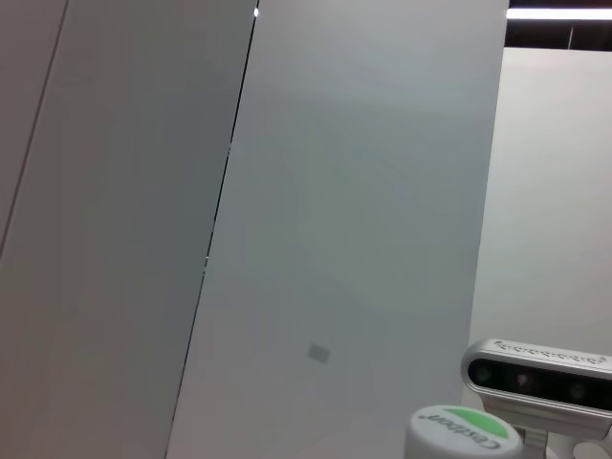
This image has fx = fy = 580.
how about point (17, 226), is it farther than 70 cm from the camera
No

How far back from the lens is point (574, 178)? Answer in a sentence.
Point (574, 178) sits 268.2 cm from the camera.

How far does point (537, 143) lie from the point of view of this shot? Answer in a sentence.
Looking through the camera, point (537, 143) is about 274.7 cm away.

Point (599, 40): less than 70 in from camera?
No

